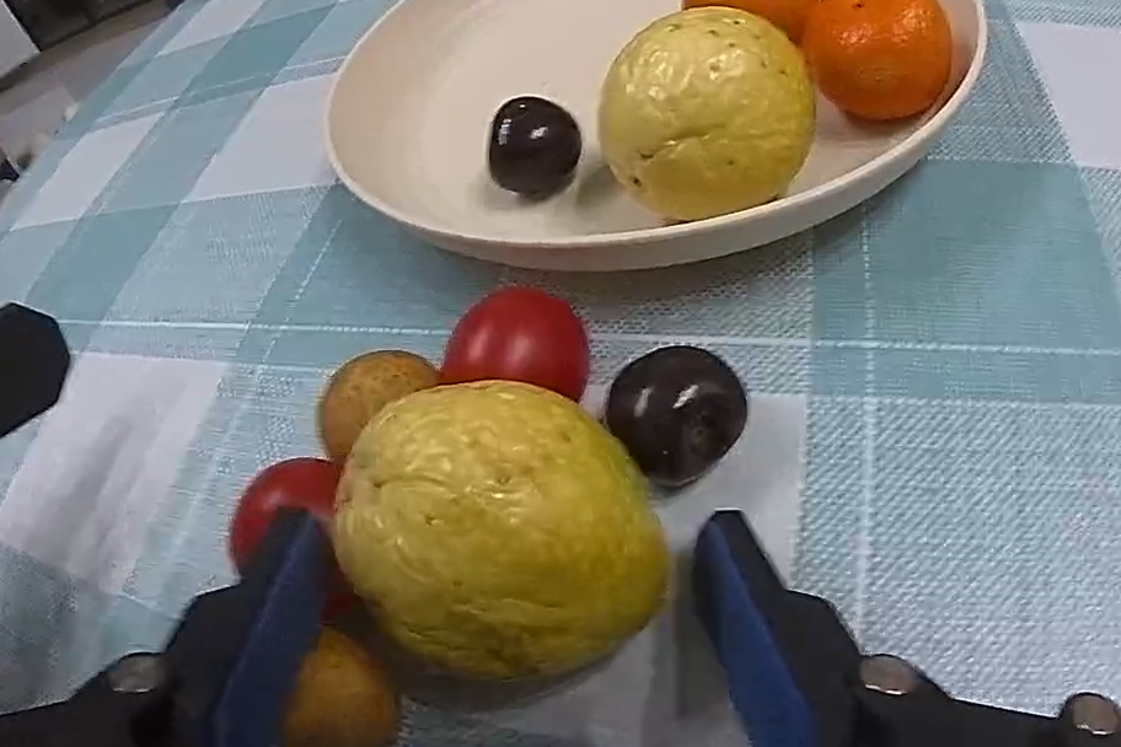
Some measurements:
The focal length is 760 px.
Pushing the cream oval plate at pixel (461,35) to the big yellow guava moves it, in depth from the camera, closer
Measured along the camera's axes, the move that sends the dark plum at pixel (535,145) to where the big yellow guava at pixel (498,532) is comes to 1 centimeter left, 7 centimeters down and 9 centimeters back.
The vertical direction in the picture that takes the big yellow guava to the cream oval plate at pixel (461,35) is up.
